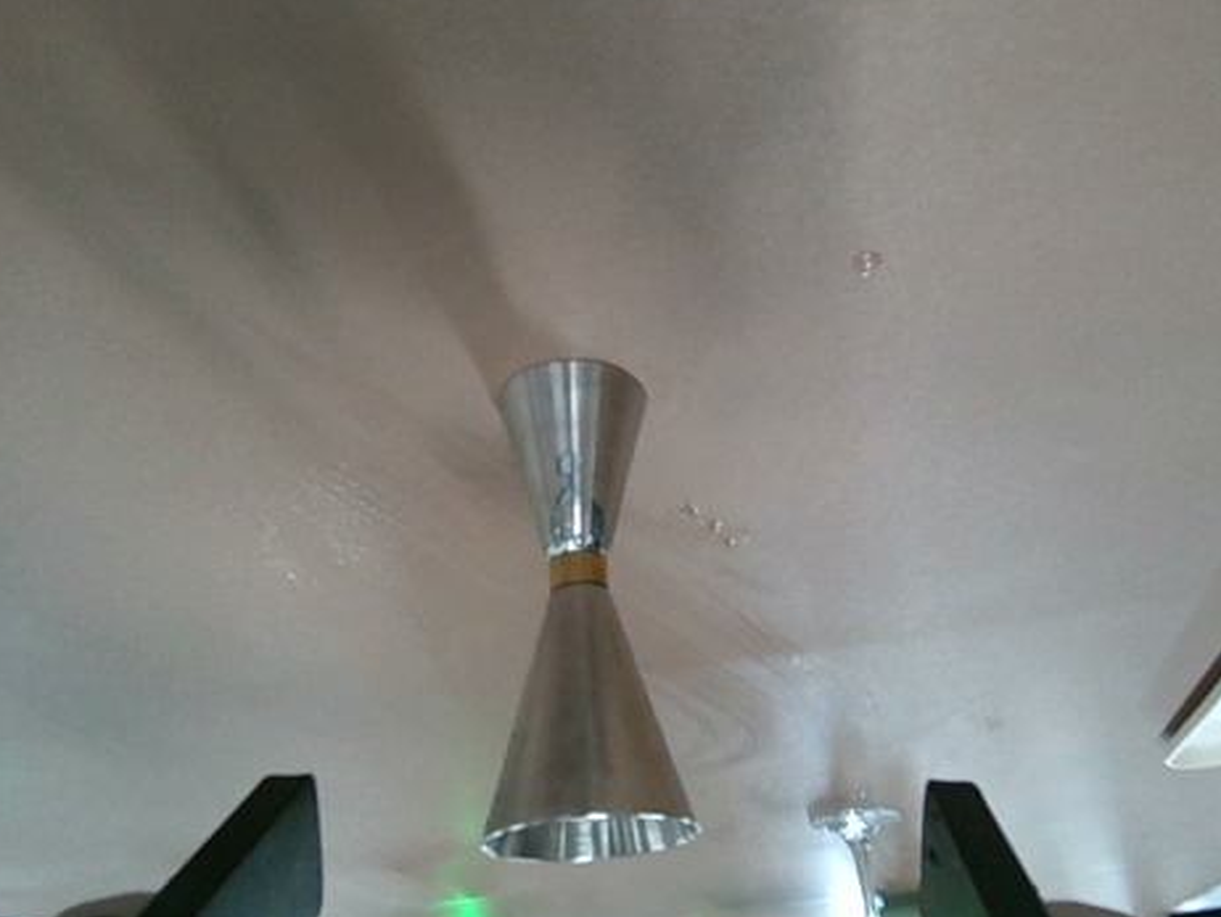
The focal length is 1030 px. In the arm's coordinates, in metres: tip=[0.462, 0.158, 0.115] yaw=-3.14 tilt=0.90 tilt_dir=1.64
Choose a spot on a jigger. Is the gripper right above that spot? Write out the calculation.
Jigger: pixel (582, 611)
Going straight down, the gripper lands at: (582, 268)
Error right in the picture ≈ -0.008 m
Error up in the picture ≈ -0.051 m
Picture right, in the arm's axes = (cos(yaw), sin(yaw)) = (cos(-3.14), sin(-3.14)) = (-1.000, -0.002)
Picture up, in the arm's axes = (-sin(yaw), cos(yaw)) = (0.002, -1.000)
Move = error right × picture right + error up × picture up = -0.008 × (-1.000, -0.002) + (-0.051) × (0.002, -1.000) = (0.008, 0.051) m
Target = tip + move = (0.462, 0.158) + (0.008, 0.051) = (0.470, 0.209) m
Length of the move = √(0.008² + 0.051²) = 0.052 m
Lined up (within 0.02 m)? 0.052 ≥ 0.02, so no
